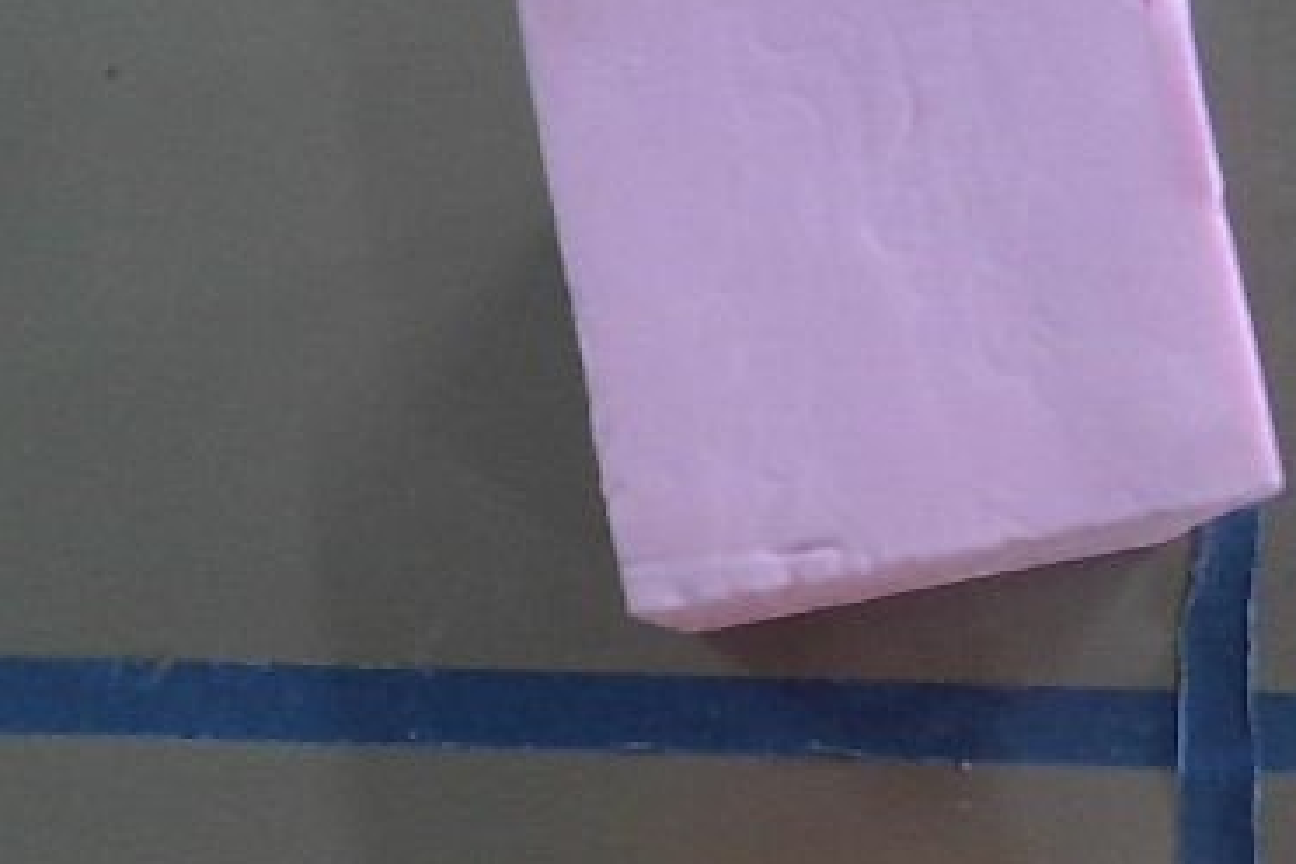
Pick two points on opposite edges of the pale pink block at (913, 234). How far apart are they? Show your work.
Actual span ~ 5.9 cm
Endpoints: (573, 302), (1216, 175)
Apparent span = sqrt((1216 - 573)**2 + (302 - 175)**2) = 655 px
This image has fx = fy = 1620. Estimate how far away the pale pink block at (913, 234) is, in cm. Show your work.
Distance = focal length * actual span / apparent span = 1620 * 5.9 / 655 = 14.6 cm
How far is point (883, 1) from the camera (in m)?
0.148
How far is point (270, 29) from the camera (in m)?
0.210
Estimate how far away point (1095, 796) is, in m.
0.200
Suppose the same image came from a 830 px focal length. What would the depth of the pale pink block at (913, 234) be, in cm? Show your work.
Distance = focal length * actual span / apparent span = 830 * 5.9 / 655 = 7.5 cm
